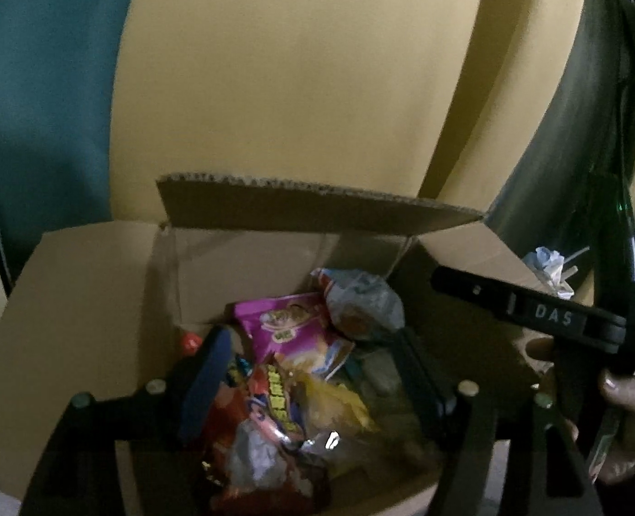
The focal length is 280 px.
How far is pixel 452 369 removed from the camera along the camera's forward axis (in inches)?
9.80

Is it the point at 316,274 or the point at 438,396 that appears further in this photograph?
the point at 316,274

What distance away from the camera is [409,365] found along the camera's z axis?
9.2 centimetres

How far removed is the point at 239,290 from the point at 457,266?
0.229 m

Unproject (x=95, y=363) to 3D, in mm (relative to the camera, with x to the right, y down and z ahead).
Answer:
(-106, 50, 95)

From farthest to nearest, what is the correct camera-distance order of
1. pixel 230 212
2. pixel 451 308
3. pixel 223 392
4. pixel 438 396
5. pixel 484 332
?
pixel 451 308, pixel 484 332, pixel 230 212, pixel 223 392, pixel 438 396

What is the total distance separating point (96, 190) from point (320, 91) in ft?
0.824

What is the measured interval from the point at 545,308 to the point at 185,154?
9.67 inches

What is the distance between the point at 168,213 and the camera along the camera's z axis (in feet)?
0.577

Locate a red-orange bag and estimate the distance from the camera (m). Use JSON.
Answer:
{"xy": [263, 428], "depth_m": 0.157}

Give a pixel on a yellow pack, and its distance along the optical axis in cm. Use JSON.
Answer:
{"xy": [333, 403], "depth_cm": 19.6}

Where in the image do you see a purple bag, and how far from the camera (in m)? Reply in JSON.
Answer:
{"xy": [293, 331], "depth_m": 0.256}

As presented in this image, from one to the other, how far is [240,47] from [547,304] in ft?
0.755

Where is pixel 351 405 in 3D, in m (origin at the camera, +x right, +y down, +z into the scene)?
(0.028, 0.117, 0.199)

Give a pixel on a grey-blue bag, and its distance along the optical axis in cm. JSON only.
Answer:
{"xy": [361, 302], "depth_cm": 25.1}

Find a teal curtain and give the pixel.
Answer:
(28, 80)

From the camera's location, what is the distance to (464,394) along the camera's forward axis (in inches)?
2.69

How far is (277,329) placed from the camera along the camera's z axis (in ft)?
0.837

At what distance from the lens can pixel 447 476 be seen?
44 mm

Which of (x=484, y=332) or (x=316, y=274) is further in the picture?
(x=316, y=274)

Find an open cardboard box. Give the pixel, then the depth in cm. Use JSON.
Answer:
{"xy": [83, 312], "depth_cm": 11.4}

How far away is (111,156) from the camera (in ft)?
0.547

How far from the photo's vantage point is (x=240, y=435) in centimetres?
13.1
